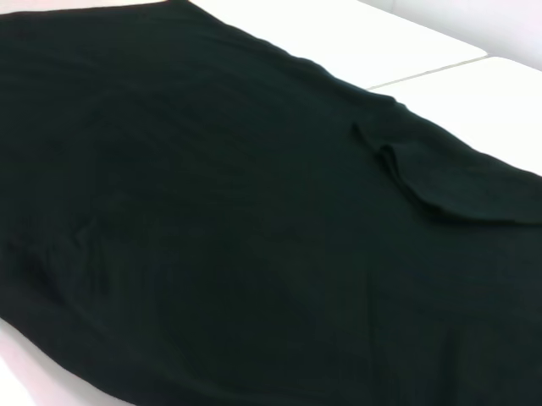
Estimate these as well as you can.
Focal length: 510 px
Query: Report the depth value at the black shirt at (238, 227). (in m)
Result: 0.358
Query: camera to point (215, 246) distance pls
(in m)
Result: 0.337
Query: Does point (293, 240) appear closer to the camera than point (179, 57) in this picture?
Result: yes
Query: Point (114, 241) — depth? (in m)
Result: 0.325
